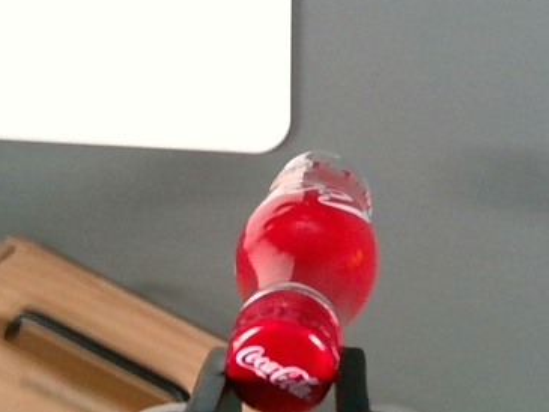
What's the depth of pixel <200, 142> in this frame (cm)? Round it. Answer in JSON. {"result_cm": 54}
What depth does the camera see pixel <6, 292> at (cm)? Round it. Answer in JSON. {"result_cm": 55}
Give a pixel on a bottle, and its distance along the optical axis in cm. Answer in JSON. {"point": [306, 245], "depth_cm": 19}
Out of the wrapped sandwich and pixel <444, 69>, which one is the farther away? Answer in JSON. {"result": null}
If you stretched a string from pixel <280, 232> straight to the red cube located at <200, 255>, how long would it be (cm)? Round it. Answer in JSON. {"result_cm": null}
